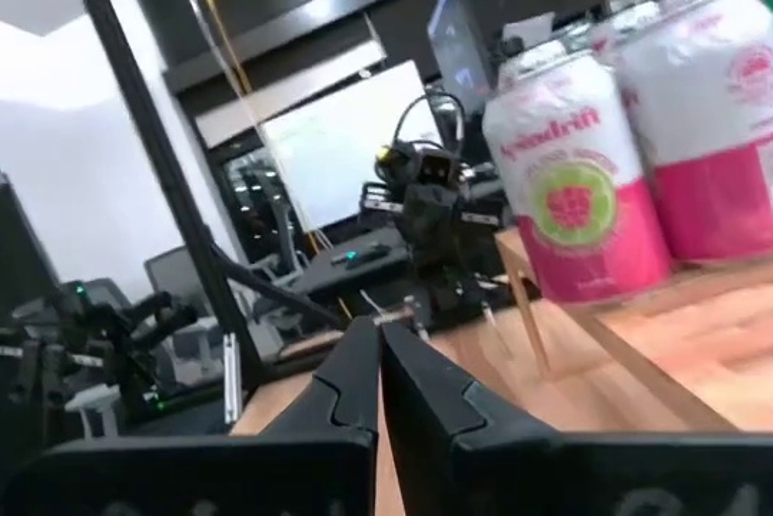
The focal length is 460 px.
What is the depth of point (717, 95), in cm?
19.9
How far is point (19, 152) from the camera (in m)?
2.676
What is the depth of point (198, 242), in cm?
77.9
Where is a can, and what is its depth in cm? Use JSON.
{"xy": [556, 128], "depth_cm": 21.3}
